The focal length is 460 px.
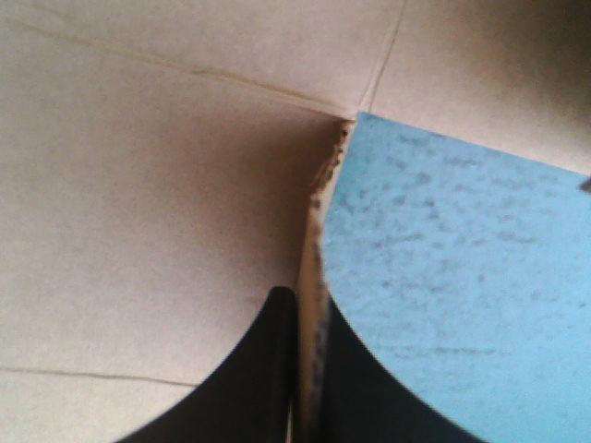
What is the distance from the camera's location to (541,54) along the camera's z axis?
0.135 metres

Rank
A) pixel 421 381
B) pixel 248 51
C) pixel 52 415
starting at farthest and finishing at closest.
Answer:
1. pixel 421 381
2. pixel 52 415
3. pixel 248 51

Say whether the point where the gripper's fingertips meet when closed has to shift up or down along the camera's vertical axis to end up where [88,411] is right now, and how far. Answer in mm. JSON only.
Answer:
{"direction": "down", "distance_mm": 36}

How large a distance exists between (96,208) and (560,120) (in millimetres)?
141

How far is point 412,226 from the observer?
147mm

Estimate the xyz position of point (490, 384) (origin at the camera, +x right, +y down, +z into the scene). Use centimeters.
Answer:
(7.8, 7.3, 18.2)

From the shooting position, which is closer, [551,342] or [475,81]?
[475,81]

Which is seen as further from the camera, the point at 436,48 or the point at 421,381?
the point at 421,381

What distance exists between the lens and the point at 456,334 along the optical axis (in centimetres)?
16.9

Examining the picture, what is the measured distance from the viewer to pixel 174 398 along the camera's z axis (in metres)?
0.154

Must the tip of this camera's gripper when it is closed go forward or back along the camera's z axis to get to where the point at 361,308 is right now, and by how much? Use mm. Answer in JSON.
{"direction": "forward", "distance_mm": 33}

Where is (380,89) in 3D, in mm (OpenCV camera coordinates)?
(24, -31, 128)

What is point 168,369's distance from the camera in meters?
0.149

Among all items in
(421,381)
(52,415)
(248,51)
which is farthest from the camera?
(421,381)

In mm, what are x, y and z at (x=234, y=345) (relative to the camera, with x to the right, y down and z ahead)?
(-20, 48, 151)

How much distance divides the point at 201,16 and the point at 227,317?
0.294ft

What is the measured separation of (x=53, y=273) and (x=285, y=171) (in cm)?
7.1

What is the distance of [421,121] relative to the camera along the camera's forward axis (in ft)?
0.442

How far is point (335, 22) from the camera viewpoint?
11.9cm

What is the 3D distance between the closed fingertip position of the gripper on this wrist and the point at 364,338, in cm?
4.8

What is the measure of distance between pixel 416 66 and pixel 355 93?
1.9 cm

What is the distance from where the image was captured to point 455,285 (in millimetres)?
160

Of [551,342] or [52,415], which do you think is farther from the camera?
[551,342]

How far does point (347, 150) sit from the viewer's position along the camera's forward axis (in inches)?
5.25

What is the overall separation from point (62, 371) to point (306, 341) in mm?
86

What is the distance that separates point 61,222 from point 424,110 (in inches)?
4.18

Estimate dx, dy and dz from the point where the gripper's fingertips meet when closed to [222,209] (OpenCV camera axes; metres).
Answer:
(-0.022, -0.030, 0.010)
